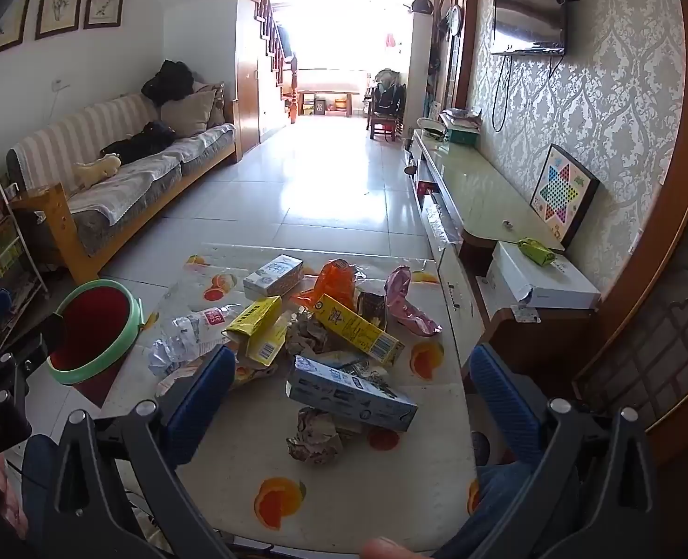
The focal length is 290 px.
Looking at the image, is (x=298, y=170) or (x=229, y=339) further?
(x=298, y=170)

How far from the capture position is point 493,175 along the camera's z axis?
4.070 feet

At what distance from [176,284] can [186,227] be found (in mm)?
1193

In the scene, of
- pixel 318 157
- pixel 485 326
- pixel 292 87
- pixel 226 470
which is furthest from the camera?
pixel 292 87

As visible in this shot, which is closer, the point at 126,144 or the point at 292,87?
the point at 126,144

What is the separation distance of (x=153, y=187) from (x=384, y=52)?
3.73 m

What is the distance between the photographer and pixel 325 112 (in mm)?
4419

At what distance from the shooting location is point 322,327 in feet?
1.30

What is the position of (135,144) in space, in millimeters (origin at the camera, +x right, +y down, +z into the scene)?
(-1370, -850, 1345)

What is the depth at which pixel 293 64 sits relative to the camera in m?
3.16

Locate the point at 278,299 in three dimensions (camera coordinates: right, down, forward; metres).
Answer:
(-0.100, 0.031, 0.431)

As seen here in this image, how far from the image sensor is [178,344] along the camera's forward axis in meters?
0.33

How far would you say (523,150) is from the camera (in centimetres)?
106.3

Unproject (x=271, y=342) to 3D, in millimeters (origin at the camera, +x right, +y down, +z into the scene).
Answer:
(-101, 89, 387)

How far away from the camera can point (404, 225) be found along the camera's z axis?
1600 millimetres

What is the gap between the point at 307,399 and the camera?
281 mm

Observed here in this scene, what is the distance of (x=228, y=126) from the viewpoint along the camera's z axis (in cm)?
200.1

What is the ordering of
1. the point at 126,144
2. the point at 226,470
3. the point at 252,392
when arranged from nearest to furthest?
the point at 226,470 → the point at 252,392 → the point at 126,144

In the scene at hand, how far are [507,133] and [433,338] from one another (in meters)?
1.37

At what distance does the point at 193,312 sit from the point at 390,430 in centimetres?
37.7

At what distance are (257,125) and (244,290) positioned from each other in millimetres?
2821

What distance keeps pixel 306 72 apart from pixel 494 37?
3659 mm
